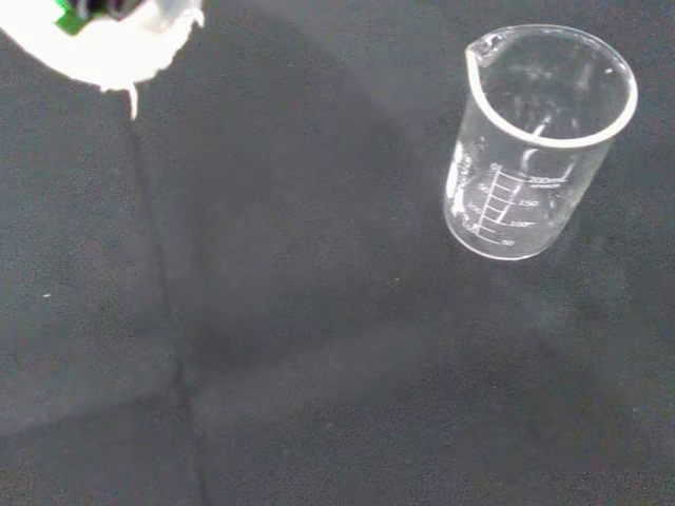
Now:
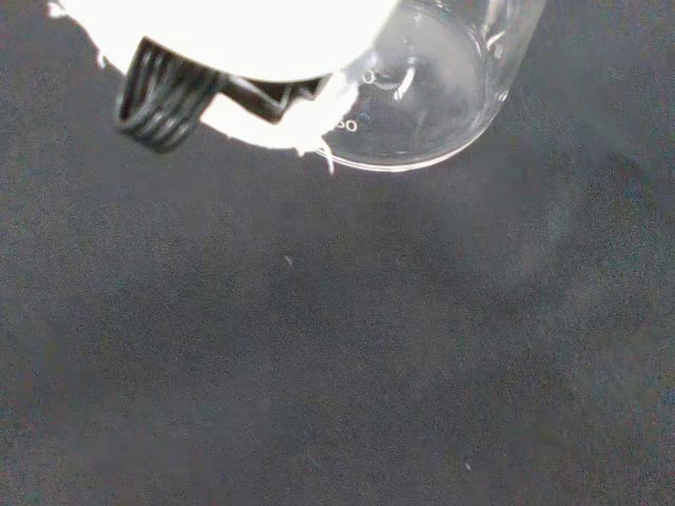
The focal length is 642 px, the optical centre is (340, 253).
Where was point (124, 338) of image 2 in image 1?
[308, 318]
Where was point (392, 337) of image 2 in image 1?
[454, 321]
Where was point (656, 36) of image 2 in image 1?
[623, 140]
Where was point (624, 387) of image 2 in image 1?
[587, 351]
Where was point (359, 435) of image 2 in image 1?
[436, 372]
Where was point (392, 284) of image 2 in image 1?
[454, 292]
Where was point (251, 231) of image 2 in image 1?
[373, 261]
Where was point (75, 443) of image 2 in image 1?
[288, 370]
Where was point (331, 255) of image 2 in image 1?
[419, 275]
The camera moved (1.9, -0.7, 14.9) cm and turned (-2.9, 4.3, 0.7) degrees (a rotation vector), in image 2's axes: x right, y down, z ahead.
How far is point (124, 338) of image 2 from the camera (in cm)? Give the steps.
In image 1: (308, 318)
Lens distortion: small
Corrected for the turn = (308, 318) rotated by (2.9, -4.3, -0.7) degrees = (260, 286)
Shift in x = 260 - 124 = 136 px
Pixels from centre = 260 - 340 = -80 px
Depth = (focal length * move right - pixels from centre * move ahead) / shift = (642 * 1.9 - (-80) * 14.9) / 136 = (1219.8 - (-1192)) / 136 = 2411.8 / 136 = 17.7 cm
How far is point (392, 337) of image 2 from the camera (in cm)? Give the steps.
In image 1: (454, 321)
Lens distortion: small
Corrected for the turn = (454, 321) rotated by (2.9, -4.3, -0.7) degrees = (405, 287)
Shift in y = 287 - 337 = -50 px
Pixels from centre = 287 - 253 = 34 px
Depth = (focal length * move down - pixels from centre * move ahead) / shift = (642 * (-0.7) - 34 * 14.9) / (-50) = (-449.4 - 506.6) / (-50) = -956 / (-50) = 19.1 cm
